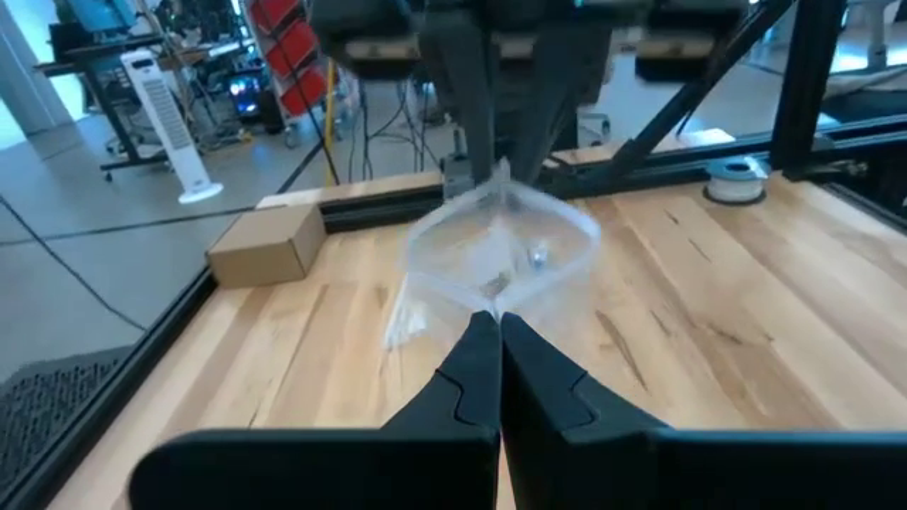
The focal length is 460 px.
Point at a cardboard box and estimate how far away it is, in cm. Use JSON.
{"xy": [262, 254], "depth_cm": 51.7}
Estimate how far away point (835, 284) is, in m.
0.389
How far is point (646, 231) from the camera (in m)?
0.506
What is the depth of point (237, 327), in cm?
47.1
